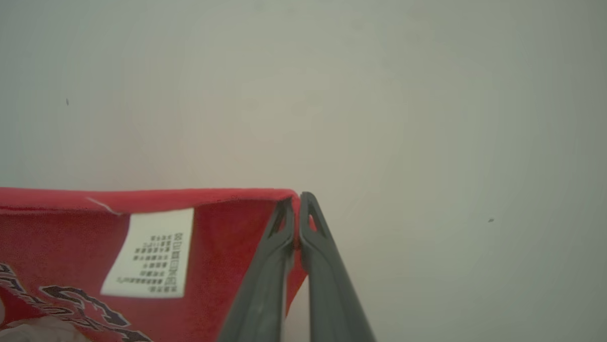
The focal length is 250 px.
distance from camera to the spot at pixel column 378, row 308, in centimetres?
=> 35.5 centimetres
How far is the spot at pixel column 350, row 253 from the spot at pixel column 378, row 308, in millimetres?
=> 101 millimetres
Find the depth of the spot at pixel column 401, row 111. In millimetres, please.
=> 326 millimetres
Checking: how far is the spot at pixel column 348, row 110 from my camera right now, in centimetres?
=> 33.5 centimetres
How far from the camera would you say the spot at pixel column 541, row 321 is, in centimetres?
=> 33.8 centimetres
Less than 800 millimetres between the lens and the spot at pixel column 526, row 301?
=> yes
